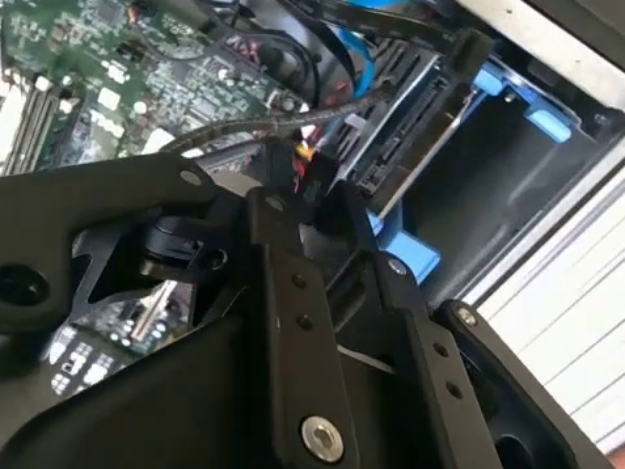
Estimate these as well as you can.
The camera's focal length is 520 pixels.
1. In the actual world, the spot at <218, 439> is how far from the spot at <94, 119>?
roughly 33.8 cm
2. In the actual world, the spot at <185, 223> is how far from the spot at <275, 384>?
roughly 4.9 cm
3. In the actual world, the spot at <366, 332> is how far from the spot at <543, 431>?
roughly 3.7 cm
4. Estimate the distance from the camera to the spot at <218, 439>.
roughly 6.9 cm
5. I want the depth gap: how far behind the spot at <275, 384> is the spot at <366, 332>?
roughly 4.1 cm
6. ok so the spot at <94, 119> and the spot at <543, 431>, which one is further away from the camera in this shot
the spot at <94, 119>
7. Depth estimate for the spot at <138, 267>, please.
roughly 10.9 cm
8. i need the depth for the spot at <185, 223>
roughly 10.9 cm
